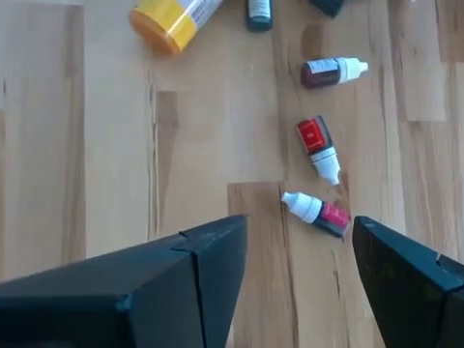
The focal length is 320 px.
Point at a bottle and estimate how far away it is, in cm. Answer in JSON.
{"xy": [328, 72], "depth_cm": 21.6}
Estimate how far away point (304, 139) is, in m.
0.21
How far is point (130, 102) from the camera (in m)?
0.20
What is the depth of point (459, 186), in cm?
25.0
